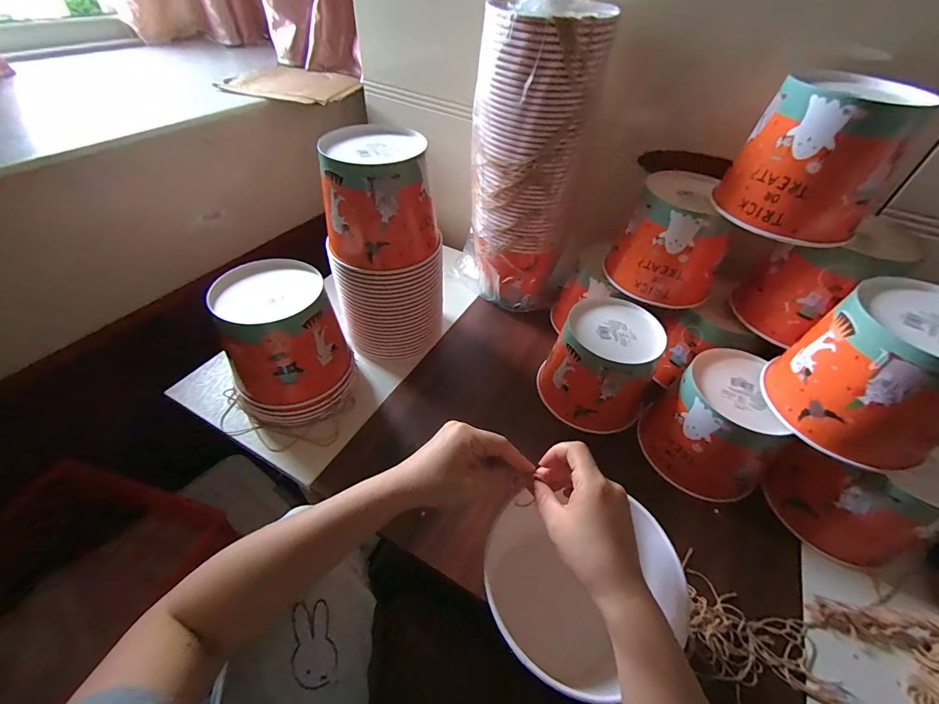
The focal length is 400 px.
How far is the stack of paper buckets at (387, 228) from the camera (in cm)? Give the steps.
Edges: (372, 124), (394, 360)
Real size ≈ 33.9 cm
Apparent size = √((394 − 372)² + (360 − 124)²) = 237 px
Depth = focal length × real size ÷ apparent size = 400 × 33.9 ÷ 237 = 57.2 cm
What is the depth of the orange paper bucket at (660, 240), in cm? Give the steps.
Edges: (703, 175), (644, 303)
Real size ≈ 19.9 cm
Apparent size = √((703 − 644)² + (303 − 175)²) = 141 px
Depth = focal length × real size ÷ apparent size = 400 × 19.9 ÷ 141 = 56.5 cm
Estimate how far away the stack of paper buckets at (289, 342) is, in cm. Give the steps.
Edges: (255, 260), (313, 421)
Real size ≈ 22.6 cm
Apparent size = √((313 − 255)² + (421 − 260)²) = 171 px
Depth = focal length × real size ÷ apparent size = 400 × 22.6 ÷ 171 = 52.9 cm
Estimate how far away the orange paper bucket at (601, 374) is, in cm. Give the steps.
Edges: (626, 300), (574, 428)
Real size ≈ 19.9 cm
Apparent size = √((626 − 574)² + (428 − 300)²) = 138 px
Depth = focal length × real size ÷ apparent size = 400 × 19.9 ÷ 138 = 57.7 cm
